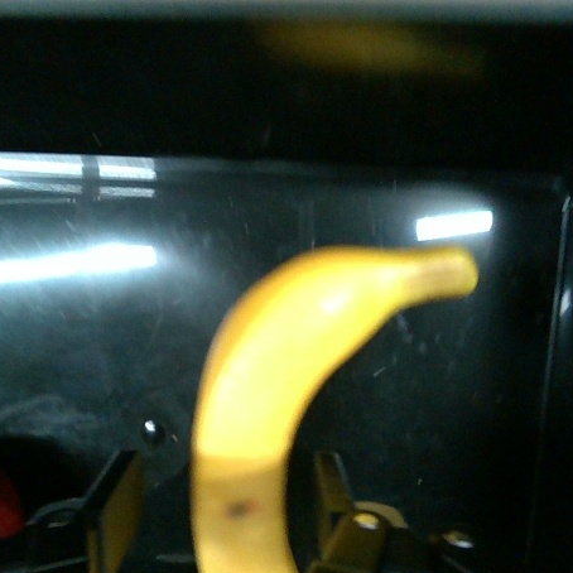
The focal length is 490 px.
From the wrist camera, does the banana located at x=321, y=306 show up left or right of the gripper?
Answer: Easy: right.
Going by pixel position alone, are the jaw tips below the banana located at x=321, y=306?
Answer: Yes.
